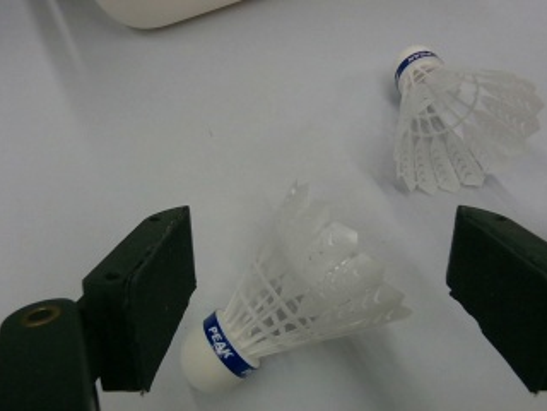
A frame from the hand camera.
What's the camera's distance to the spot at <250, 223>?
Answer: 178 mm, roughly.
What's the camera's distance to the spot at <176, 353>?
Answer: 153 mm, roughly.
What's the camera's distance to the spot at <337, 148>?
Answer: 197 mm, roughly.
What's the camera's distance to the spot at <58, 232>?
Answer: 179 mm, roughly.
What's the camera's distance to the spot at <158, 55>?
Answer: 231 mm, roughly.
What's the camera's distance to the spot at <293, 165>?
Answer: 192 mm, roughly.
